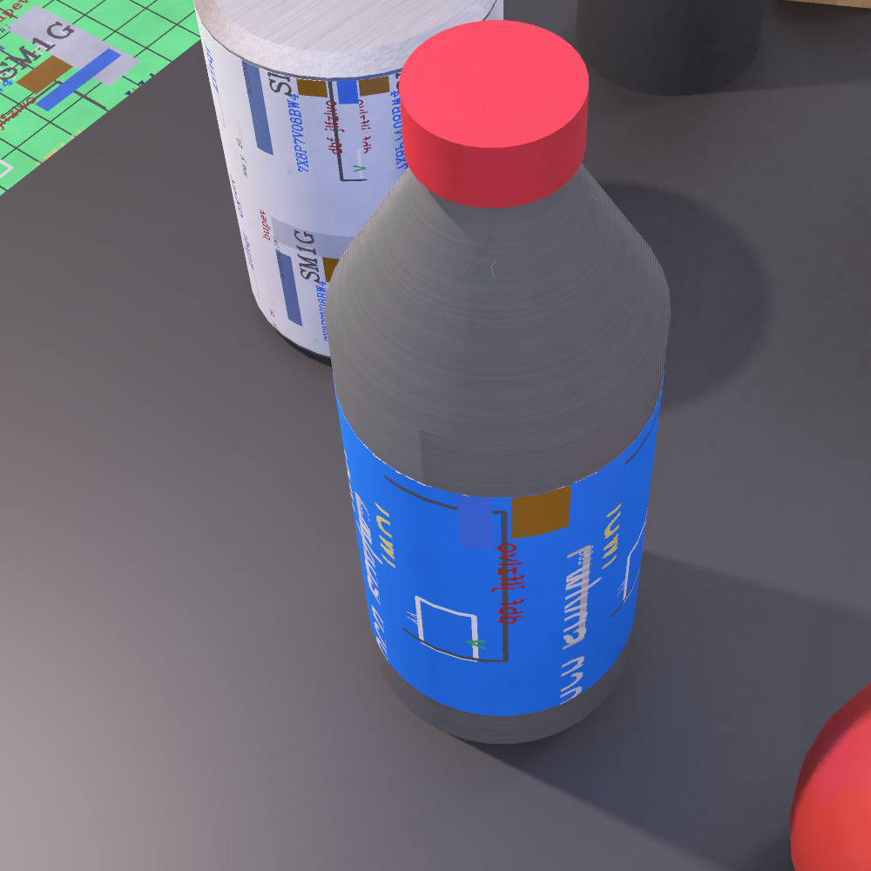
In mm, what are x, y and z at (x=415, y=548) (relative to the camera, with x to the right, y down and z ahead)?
(-4, 22, 308)

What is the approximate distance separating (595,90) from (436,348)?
259mm

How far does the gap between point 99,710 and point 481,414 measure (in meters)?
0.16

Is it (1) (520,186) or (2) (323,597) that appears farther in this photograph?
(2) (323,597)

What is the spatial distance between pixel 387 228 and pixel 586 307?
0.04 metres

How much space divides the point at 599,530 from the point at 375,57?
12.1 cm

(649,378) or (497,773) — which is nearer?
(649,378)

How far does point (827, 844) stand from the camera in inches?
11.86

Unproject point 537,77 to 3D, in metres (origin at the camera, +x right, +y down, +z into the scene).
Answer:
(0.016, -0.057, 0.247)

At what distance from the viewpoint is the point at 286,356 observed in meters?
0.44

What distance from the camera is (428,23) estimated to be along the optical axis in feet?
1.16

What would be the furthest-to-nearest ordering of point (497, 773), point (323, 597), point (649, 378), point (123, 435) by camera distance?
1. point (123, 435)
2. point (323, 597)
3. point (497, 773)
4. point (649, 378)

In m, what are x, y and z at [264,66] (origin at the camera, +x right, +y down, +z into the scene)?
(-0.039, -0.083, 0.354)

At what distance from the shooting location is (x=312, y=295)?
0.41 meters

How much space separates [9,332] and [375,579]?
0.17 metres

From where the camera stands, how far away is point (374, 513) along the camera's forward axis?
311 mm

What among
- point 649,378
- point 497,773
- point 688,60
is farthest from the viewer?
point 688,60

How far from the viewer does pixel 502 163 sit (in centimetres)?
24.1

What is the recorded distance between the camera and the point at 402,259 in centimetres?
26.5

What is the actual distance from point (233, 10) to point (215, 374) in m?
0.11

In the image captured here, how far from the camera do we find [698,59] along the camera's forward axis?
1.596ft

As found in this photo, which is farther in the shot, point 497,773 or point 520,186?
point 497,773

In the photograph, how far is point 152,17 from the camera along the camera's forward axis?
5.144ft
